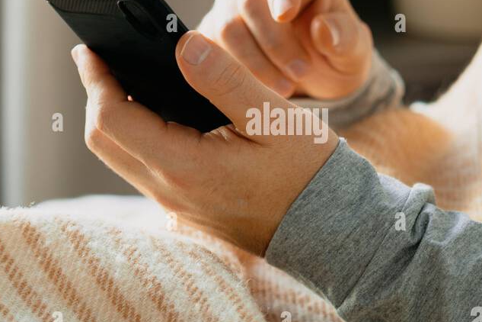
the rolled-up sleeve cuff at pixel column 336, row 224 camera distance - 94 cm.
Euclidean the spot at column 166, row 268–the rolled-up sleeve cuff at pixel column 336, row 224 - 10 cm.
lens-to-spot at column 193, row 60 distance - 90 cm.
